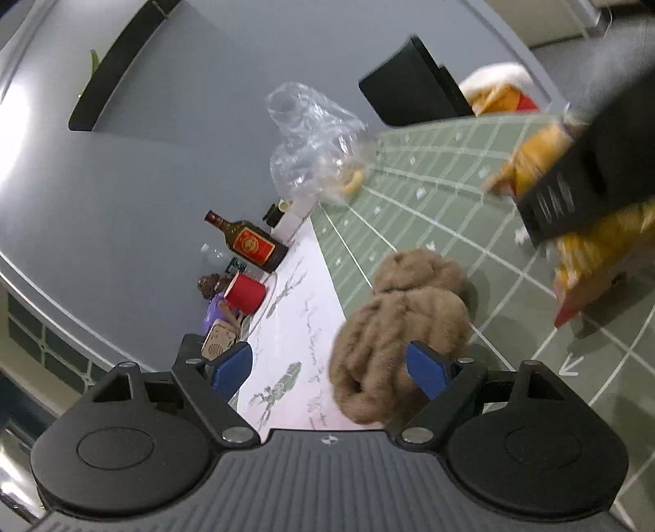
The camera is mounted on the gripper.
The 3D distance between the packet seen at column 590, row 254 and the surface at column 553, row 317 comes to 5 cm.
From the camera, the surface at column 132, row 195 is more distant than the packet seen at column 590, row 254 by 79 cm.
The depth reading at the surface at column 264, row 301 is 74 cm.
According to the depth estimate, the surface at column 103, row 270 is 95 cm from the camera.
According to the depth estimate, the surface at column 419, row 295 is 18 cm from the camera.
